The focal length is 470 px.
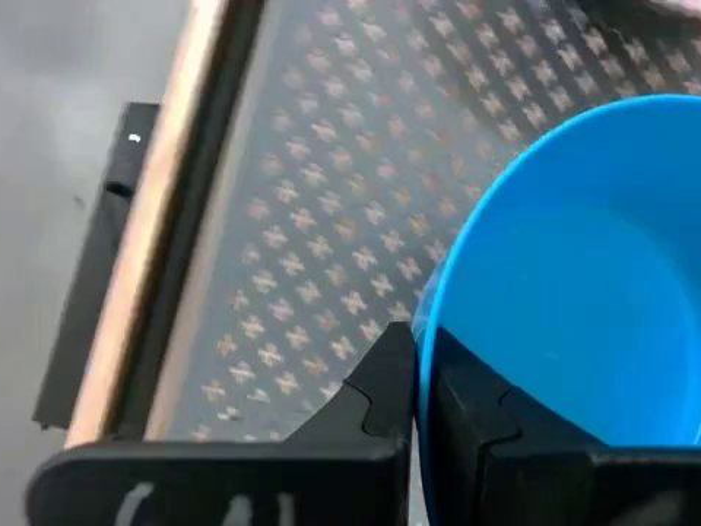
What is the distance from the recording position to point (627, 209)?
0.426ft

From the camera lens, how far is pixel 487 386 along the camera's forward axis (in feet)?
0.240

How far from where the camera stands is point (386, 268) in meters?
0.163

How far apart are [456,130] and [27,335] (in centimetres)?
127.1

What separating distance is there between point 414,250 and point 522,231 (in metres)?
0.044

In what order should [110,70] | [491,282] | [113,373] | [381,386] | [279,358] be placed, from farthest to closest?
[110,70]
[113,373]
[279,358]
[491,282]
[381,386]

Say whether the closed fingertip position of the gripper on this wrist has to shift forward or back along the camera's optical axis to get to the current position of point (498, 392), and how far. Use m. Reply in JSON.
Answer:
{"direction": "back", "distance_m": 0.037}

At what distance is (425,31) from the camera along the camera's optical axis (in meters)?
0.166

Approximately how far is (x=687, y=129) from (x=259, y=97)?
12.9cm

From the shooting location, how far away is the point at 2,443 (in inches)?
44.62

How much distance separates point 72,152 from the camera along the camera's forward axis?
3.766 feet

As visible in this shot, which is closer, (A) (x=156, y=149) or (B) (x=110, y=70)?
(A) (x=156, y=149)

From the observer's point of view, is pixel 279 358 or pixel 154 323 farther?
pixel 154 323

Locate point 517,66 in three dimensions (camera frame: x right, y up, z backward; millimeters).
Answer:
(60, 70, -165)

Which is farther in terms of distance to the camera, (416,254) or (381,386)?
(416,254)

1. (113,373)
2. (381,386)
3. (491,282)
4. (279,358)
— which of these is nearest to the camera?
(381,386)

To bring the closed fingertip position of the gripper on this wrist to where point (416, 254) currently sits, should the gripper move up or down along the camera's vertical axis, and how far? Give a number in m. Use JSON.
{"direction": "up", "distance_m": 0.023}

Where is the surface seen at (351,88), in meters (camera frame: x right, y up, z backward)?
(0.001, 0.061, -0.166)

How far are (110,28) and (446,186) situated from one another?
1275mm

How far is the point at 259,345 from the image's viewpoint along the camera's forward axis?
163 millimetres

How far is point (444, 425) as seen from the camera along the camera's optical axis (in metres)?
0.079

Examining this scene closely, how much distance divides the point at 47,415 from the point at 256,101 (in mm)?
644

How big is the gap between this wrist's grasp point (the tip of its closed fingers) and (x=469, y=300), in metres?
0.025

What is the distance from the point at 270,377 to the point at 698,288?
5.42 inches

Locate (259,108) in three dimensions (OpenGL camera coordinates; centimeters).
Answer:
(-3.1, 5.4, -16.7)

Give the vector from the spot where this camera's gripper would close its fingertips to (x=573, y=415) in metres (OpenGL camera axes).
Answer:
(0.048, -0.024, -0.025)

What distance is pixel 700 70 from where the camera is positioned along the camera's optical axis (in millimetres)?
163
